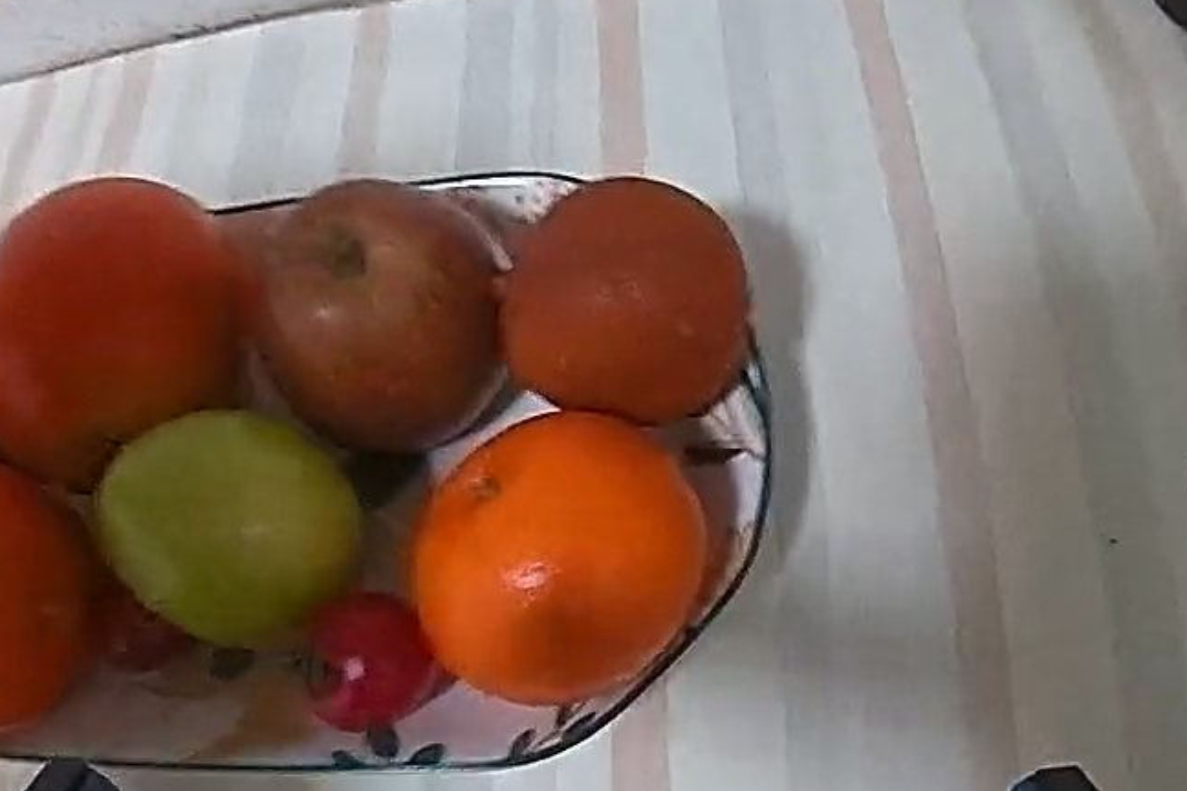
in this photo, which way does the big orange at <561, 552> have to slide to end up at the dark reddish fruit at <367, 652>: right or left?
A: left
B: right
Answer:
A
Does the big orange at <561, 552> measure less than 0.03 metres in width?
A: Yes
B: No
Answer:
B
